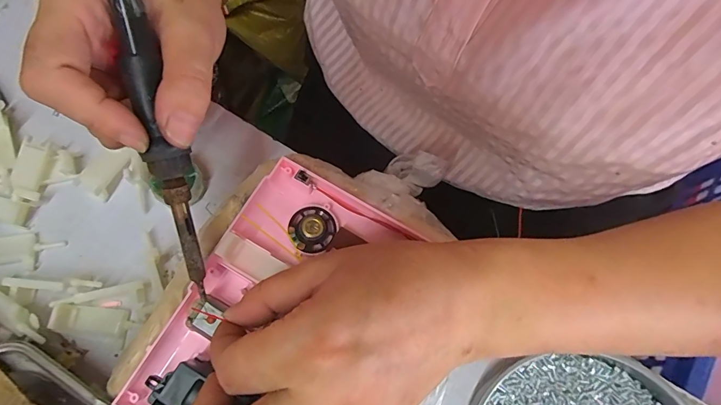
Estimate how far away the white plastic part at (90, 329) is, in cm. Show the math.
Opposite edges: (53, 307), (132, 326)
Physical span ≈ 5.1 cm
Apparent span = sqrt((132 - 53)^2 + (326 - 307)^2) = 81 px
Focal length ≈ 400 px
Depth = focal length * physical span / apparent span = 400 * 5.1 / 81 = 25.2 cm
